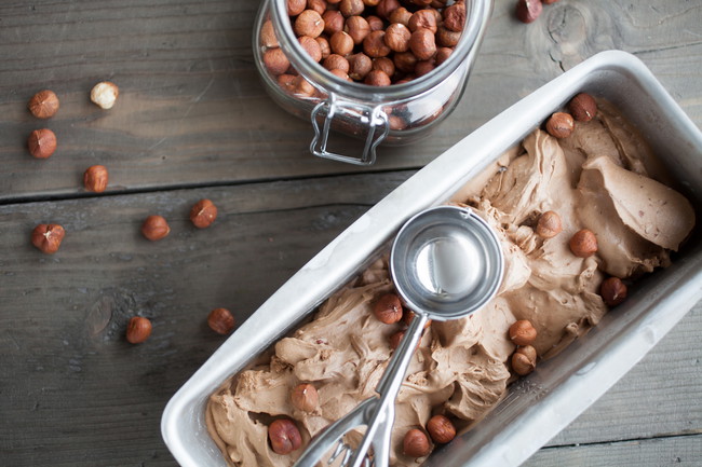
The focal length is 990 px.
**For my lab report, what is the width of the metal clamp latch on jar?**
1.5 inches

